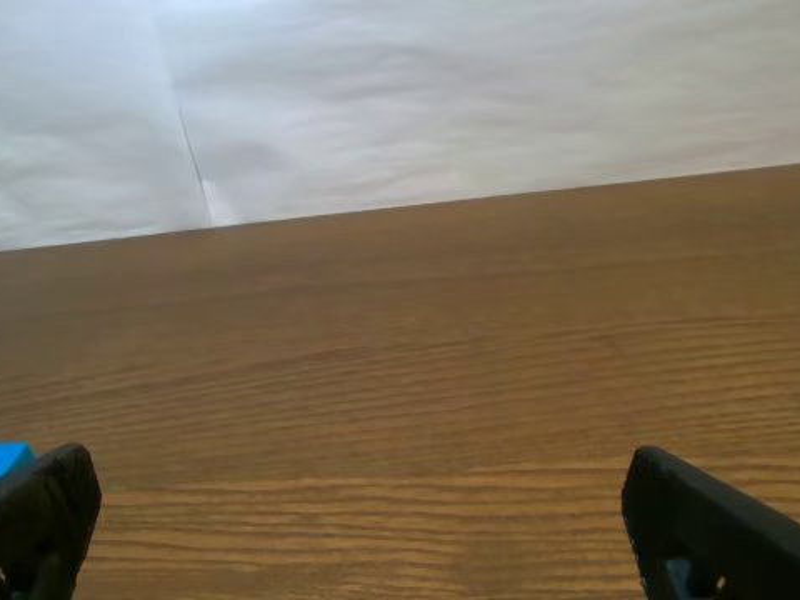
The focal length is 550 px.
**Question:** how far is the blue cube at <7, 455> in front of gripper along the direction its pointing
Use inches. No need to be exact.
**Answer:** Approximately 7 inches.

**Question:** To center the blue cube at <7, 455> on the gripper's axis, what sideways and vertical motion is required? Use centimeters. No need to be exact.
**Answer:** The gripper should go 22 centimeters left and 16 centimeters down.

